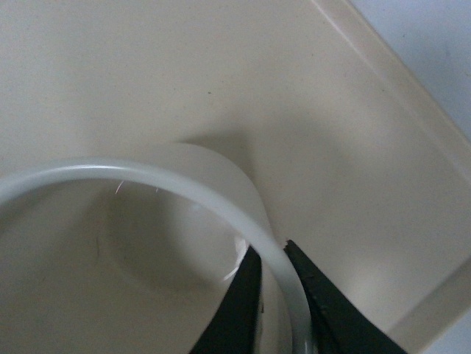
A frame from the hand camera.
Still short of the plate at (353, 147) after the jaws advance 3 centimetres straight ahead? Yes or no?
Yes
how much to move the arm left or right and up or down so it lines up with the plate at (353, 147)
A rough figure will do.
6 centimetres right and 0 centimetres up
